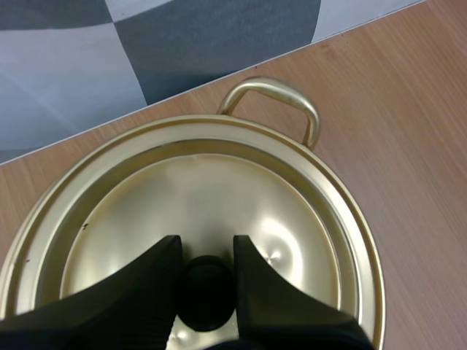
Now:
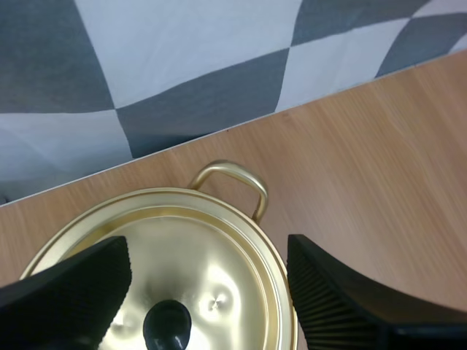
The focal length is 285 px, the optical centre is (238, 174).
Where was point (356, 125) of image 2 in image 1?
[413, 53]
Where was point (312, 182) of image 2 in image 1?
[362, 123]
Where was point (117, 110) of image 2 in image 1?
[116, 25]
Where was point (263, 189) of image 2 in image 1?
[312, 110]
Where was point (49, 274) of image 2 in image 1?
on the gripper
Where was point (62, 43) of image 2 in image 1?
out of view
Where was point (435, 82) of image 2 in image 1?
out of view
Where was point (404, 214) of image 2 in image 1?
out of view
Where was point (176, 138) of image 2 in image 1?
[195, 77]
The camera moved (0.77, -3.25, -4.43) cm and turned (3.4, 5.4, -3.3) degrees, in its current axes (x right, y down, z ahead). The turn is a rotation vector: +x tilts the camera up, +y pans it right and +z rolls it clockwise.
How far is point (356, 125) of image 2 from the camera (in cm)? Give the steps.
In image 1: (413, 53)
Lens distortion: small
Corrected for the turn = (413, 53) rotated by (-3.4, -5.4, 3.3) degrees = (380, 87)
Parallax in y = 87 - 125 = -38 px
Pixels from centre = 87 - 174 = -87 px
Depth = (focal length * move down - pixels from centre * move ahead) / parallax = (285 * (-3.25) - (-87) * (-4.43)) / (-38) = (-926.25 - 385.41) / (-38) = -1311.66 / (-38) = 34.5 cm
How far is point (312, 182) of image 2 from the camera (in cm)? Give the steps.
In image 1: (362, 123)
Lens distortion: small
Corrected for the turn = (362, 123) rotated by (-3.4, -5.4, 3.3) degrees = (332, 148)
Parallax in y = 148 - 182 = -34 px
Pixels from centre = 148 - 174 = -26 px
Depth = (focal length * move down - pixels from centre * move ahead) / parallax = (285 * (-3.25) - (-26) * (-4.43)) / (-34) = (-926.25 - 115.18) / (-34) = -1041.43 / (-34) = 30.6 cm
